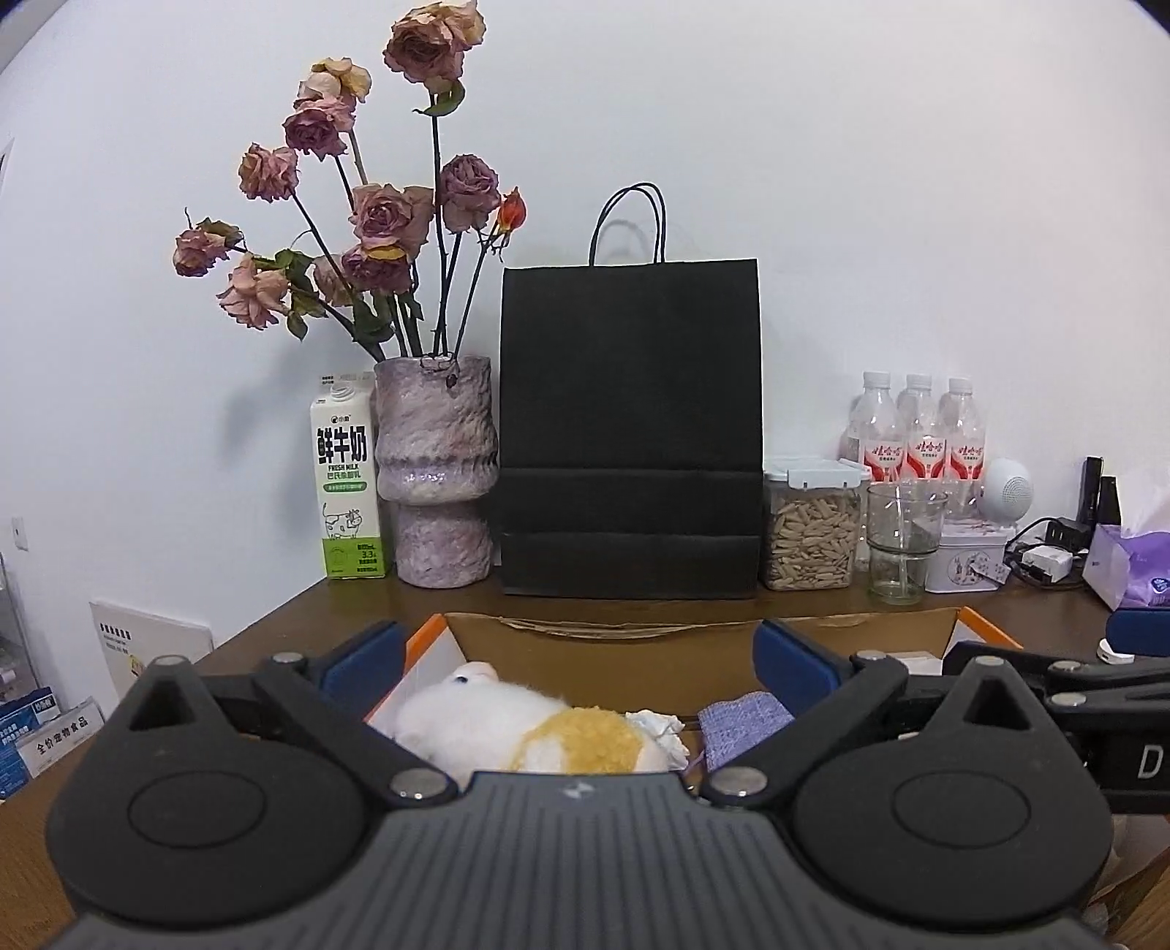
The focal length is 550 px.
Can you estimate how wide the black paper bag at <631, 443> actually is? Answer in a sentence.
Measured across, the black paper bag at <631, 443> comes to 247 millimeters.
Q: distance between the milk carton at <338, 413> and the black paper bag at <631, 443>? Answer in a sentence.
A straight line from the milk carton at <338, 413> to the black paper bag at <631, 443> would be 319 millimeters long.
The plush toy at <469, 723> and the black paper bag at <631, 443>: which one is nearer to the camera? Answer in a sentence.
Out of the plush toy at <469, 723> and the black paper bag at <631, 443>, closest to the camera is the plush toy.
